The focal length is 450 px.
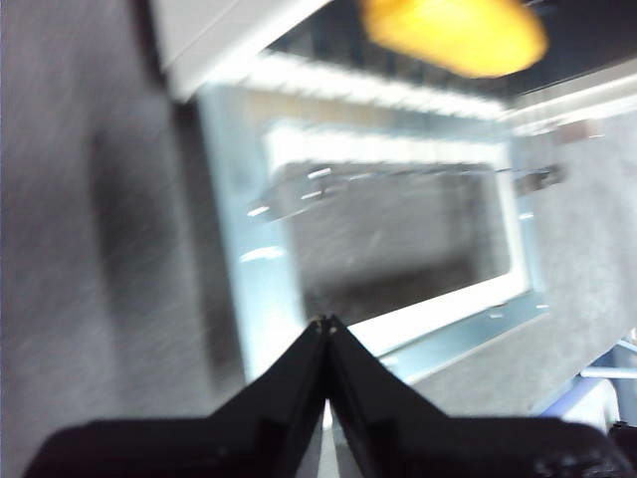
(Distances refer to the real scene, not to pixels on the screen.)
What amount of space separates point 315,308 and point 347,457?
159 mm

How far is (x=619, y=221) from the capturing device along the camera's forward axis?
0.680 meters

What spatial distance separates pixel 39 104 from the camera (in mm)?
190

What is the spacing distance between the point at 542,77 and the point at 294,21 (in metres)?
0.255

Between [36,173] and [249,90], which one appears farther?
[249,90]

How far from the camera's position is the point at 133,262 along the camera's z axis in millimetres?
207

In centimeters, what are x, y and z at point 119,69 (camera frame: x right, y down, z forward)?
(-9.7, -8.1, 21.5)

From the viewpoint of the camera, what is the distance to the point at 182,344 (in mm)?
218

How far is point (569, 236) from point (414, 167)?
29.9 centimetres

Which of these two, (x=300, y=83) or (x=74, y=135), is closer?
(x=74, y=135)

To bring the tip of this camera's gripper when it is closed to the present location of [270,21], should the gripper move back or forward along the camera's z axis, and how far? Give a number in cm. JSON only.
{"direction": "forward", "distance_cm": 2.2}

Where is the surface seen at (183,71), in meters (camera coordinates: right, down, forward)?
(-0.058, -0.068, 0.184)

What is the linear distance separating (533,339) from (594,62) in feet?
0.875

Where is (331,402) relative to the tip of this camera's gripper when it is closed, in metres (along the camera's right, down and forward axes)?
(0.001, 0.011, -0.010)

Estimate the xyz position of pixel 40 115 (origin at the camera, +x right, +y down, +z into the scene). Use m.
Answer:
(-0.120, -0.052, 0.190)

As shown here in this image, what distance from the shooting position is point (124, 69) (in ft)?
0.709

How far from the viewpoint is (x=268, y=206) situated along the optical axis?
0.238 meters

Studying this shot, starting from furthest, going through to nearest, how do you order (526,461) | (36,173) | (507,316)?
(507,316), (36,173), (526,461)

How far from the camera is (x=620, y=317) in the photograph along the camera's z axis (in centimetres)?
64.0

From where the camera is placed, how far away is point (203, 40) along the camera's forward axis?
6.66 inches

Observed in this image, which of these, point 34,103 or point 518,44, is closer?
point 34,103

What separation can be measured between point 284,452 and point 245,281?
14.7 cm

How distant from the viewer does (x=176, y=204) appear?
225 millimetres

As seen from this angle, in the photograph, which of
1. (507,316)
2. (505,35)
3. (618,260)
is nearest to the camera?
(505,35)

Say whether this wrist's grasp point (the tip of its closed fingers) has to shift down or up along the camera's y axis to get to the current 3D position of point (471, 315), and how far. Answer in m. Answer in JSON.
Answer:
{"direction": "down", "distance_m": 0.022}

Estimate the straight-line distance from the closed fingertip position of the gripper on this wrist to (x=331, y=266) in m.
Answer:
0.165

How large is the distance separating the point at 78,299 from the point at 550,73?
1.093ft
